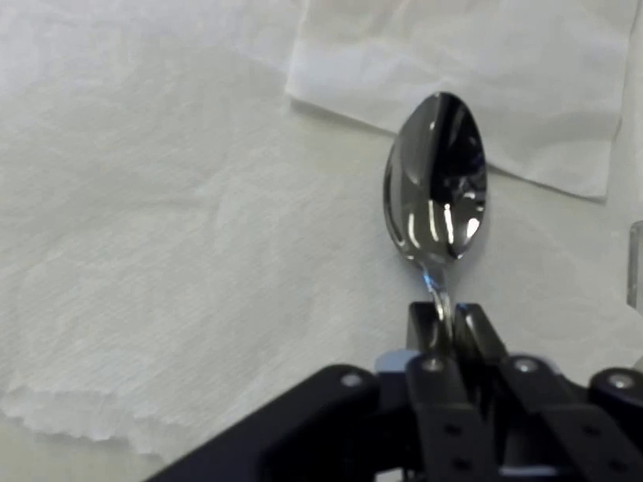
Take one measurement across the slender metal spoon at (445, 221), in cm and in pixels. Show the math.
Actual size ≈ 3.1 cm
Edge pixels: (386, 221), (481, 221)
Size in pixels = 481 - 386 = 95 px
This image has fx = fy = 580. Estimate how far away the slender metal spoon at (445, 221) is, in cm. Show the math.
Depth = focal length · actual size / size in pixels = 580 · 3.1 / 95 = 18.9 cm
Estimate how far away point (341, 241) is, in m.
0.19
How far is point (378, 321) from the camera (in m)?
0.19
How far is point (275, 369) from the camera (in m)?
0.18
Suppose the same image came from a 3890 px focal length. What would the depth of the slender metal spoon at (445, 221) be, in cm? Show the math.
Depth = focal length · actual size / size in pixels = 3890 · 3.1 / 95 = 126.9 cm
